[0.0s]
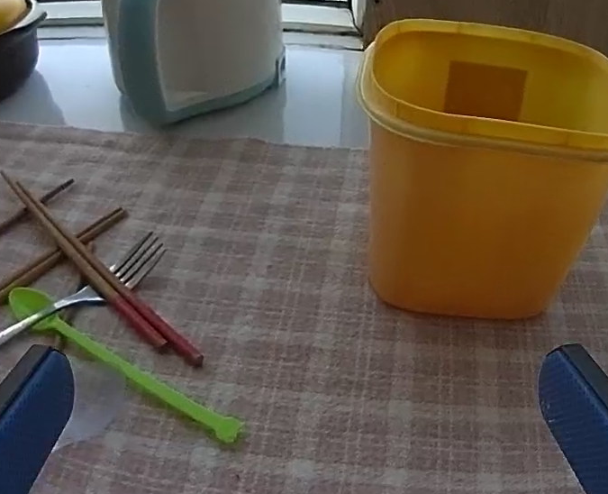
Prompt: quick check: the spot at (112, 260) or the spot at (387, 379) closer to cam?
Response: spot at (387, 379)

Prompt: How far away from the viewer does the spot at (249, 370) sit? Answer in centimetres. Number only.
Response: 30.1

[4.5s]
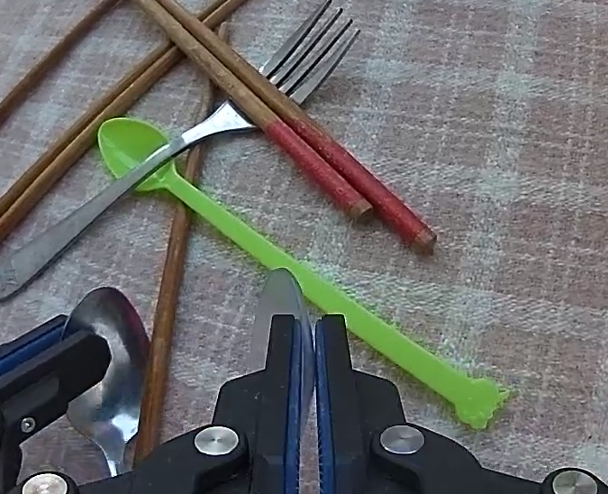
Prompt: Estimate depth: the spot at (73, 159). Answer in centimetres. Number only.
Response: 21.6

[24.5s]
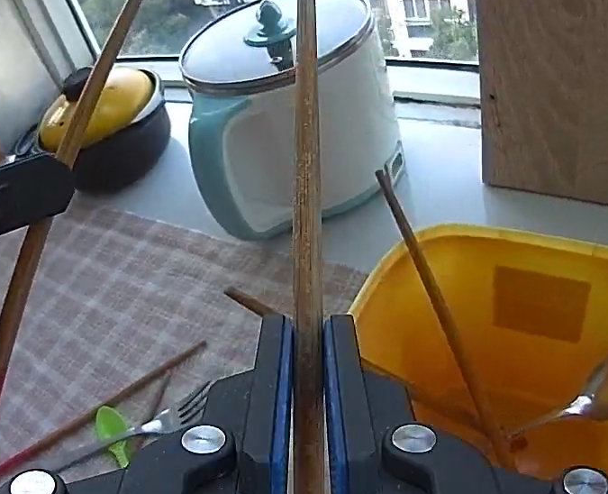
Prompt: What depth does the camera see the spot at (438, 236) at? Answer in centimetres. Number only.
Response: 25.7

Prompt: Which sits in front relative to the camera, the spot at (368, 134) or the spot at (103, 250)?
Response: spot at (368, 134)

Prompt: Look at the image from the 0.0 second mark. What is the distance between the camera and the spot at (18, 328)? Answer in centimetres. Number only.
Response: 30.5

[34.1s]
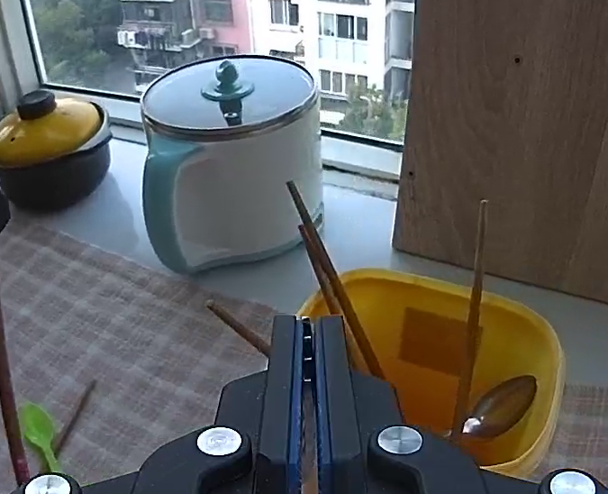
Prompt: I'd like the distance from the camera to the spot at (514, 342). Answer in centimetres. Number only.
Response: 30.3

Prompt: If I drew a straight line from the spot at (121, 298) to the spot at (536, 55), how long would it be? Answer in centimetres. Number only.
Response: 42.6

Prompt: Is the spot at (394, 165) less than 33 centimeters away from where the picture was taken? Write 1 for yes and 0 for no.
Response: 0

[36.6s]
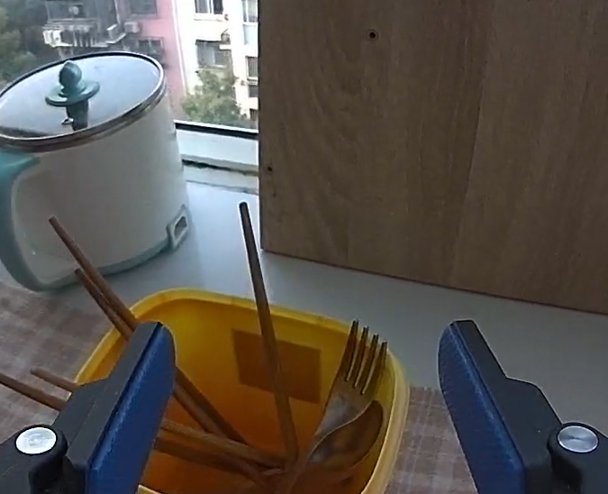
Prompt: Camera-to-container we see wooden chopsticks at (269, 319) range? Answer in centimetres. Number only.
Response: 27.5

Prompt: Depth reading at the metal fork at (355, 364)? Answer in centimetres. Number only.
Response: 26.5

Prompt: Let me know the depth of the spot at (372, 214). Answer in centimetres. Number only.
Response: 45.4

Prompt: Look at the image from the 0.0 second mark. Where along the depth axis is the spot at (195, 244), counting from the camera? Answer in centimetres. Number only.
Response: 36.8

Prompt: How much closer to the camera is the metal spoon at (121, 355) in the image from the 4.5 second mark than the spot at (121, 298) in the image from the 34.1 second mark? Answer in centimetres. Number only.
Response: 33.7

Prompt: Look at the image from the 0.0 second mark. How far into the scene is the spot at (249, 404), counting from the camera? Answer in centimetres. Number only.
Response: 28.5

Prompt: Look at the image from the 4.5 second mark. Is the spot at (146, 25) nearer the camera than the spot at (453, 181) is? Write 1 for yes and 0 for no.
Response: 0

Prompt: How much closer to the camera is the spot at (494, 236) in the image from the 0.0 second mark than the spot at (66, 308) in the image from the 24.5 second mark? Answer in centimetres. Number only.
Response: 22.9

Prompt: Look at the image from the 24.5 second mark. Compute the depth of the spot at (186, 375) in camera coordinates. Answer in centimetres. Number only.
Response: 41.1

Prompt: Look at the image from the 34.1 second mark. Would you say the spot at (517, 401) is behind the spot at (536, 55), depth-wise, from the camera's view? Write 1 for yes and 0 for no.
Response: 0

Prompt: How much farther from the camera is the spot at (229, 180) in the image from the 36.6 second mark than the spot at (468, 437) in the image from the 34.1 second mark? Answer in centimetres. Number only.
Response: 28.0

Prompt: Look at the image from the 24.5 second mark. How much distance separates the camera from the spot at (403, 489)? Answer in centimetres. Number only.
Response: 7.7

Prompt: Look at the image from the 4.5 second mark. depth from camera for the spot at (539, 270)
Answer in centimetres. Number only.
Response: 15.7

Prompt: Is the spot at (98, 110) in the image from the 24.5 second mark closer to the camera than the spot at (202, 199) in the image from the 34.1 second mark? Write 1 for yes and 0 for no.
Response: 0

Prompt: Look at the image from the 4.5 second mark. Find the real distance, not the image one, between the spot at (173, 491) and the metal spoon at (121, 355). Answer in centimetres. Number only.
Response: 10.6

